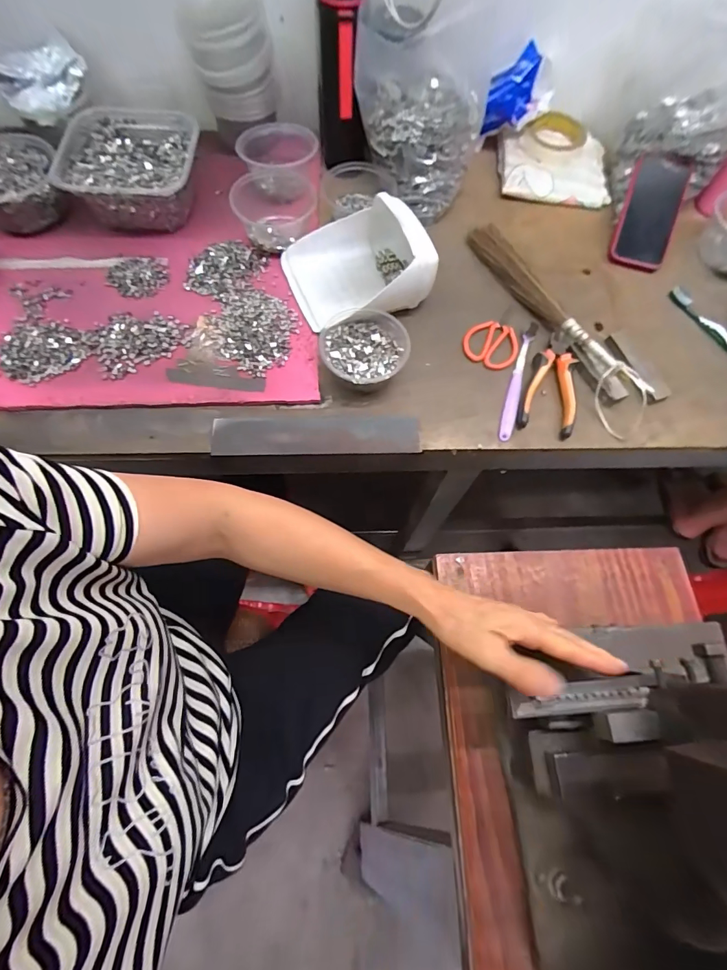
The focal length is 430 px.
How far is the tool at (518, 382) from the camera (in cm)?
54.8
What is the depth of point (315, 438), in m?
0.51
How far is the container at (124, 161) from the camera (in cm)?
60.0
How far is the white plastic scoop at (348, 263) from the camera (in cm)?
56.1
